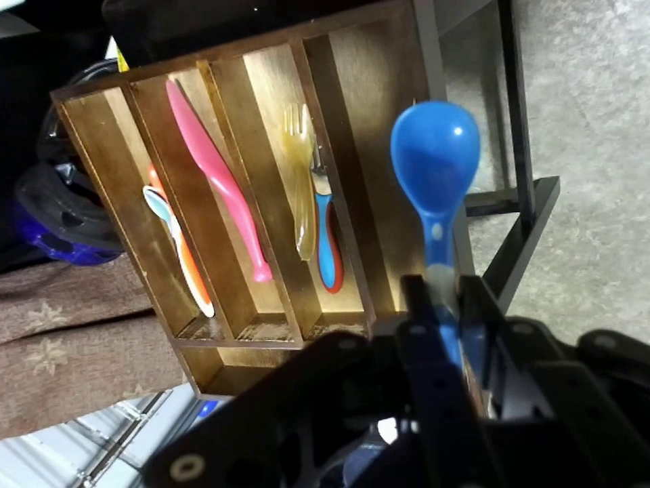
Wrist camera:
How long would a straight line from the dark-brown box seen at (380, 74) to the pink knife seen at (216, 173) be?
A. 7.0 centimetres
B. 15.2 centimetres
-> B.
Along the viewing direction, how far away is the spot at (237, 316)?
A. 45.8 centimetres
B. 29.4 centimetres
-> A.
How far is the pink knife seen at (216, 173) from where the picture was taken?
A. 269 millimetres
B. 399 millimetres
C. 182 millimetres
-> B.
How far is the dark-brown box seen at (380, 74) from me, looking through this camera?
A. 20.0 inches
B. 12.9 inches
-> B.
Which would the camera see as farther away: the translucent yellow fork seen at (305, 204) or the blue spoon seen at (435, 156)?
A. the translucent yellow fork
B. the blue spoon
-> A.
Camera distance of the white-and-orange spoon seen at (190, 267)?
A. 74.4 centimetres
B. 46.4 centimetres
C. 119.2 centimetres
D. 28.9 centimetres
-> B.
